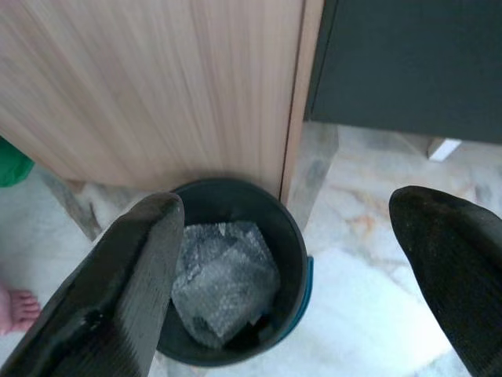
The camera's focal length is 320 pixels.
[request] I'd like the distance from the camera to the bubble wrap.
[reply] 62.6 cm.
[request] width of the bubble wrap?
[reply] 20.7 cm.
